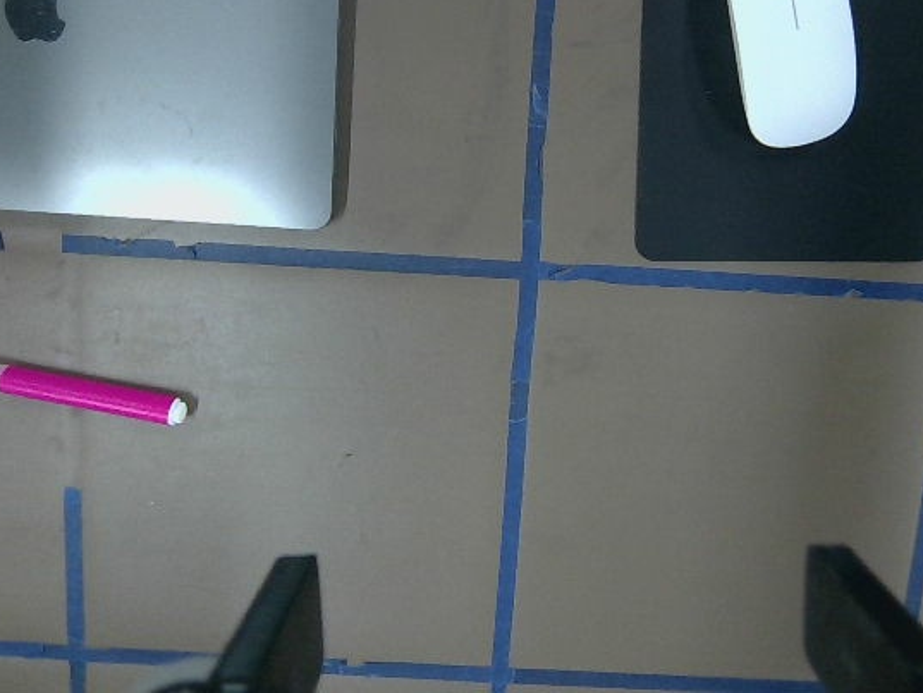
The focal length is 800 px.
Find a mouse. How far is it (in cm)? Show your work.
Location: (789, 30)
Edges: (732, 40), (851, 22)
Size in pixels = sqrt((851 - 732)**2 + (40 - 22)**2) = 120 px
Actual size ~ 5.9 cm
Depth = focal length * actual size / size in pixels = 800 * 5.9 / 120 = 39.3 cm
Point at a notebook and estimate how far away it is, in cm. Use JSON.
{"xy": [152, 40], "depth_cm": 40.5}
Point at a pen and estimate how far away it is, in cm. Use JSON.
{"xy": [73, 384], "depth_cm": 42.9}
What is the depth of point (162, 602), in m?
0.458
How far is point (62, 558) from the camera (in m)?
0.454
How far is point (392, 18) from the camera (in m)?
0.411
